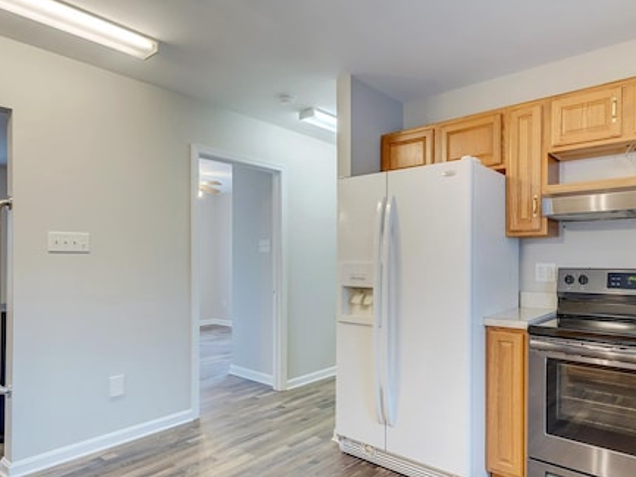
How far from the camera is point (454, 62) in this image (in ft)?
8.68

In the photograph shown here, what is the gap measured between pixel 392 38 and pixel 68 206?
7.18ft

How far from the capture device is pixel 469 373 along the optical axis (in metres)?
2.10

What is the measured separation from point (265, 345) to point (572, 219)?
2.99 meters

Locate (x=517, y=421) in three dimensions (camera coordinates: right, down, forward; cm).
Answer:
(104, 95, 207)

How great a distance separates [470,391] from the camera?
2093 millimetres

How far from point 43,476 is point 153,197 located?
182 centimetres

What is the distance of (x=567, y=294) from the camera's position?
234 centimetres

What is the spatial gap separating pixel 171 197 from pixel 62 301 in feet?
3.24

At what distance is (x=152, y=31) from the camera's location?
2.50 m

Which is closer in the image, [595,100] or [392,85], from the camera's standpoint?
[595,100]

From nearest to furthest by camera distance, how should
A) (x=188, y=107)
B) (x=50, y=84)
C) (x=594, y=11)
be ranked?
(x=594, y=11) < (x=50, y=84) < (x=188, y=107)

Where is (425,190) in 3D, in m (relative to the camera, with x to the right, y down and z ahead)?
(0.59, -0.26, 2.28)

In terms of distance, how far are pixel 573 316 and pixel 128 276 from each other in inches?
111

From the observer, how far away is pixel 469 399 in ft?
6.85

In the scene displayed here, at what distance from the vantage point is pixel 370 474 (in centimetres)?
239

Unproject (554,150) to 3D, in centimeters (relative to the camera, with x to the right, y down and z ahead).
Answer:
(134, -50, 231)

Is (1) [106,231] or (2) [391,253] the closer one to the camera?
(2) [391,253]

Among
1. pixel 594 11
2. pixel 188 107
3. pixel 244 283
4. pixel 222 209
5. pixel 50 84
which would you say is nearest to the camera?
pixel 594 11

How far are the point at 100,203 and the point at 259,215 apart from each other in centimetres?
162

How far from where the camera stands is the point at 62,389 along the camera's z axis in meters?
2.77

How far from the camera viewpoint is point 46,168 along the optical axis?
110 inches

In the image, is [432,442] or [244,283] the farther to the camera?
[244,283]
